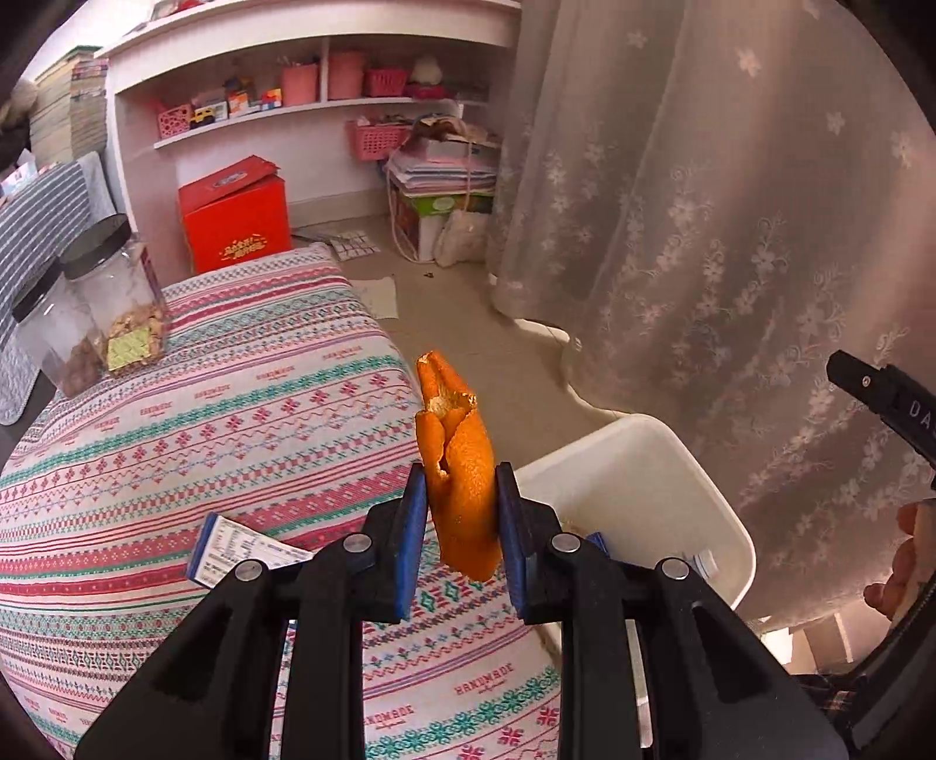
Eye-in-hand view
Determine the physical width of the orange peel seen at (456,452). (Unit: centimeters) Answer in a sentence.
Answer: Measured across, the orange peel seen at (456,452) comes to 2 cm.
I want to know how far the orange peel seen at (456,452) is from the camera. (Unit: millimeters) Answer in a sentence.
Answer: Relative to the camera, the orange peel seen at (456,452) sits at a depth of 107 mm.
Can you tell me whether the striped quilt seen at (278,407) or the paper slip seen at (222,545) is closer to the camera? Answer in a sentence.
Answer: When the striped quilt seen at (278,407) and the paper slip seen at (222,545) are compared by distance to the camera, the closer is the paper slip.
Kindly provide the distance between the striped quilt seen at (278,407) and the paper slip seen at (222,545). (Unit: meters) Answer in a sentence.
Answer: The segment joining the striped quilt seen at (278,407) and the paper slip seen at (222,545) has a length of 0.14 m.
